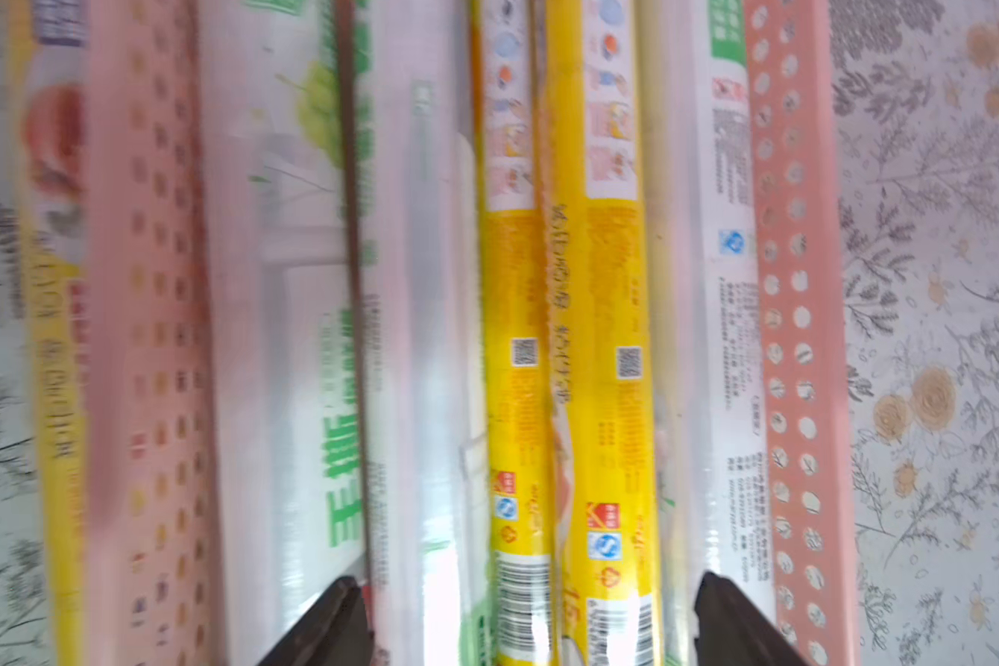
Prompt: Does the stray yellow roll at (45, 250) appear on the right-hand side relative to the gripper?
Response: nope

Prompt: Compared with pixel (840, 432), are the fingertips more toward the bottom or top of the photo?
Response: bottom

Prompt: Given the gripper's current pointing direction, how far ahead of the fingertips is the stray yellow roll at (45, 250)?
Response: 88 millimetres

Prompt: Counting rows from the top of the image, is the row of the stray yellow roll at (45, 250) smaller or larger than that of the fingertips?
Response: smaller

